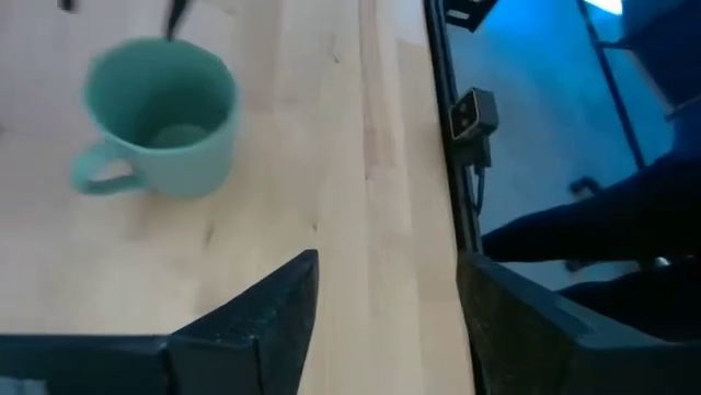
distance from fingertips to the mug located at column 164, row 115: 10 inches.
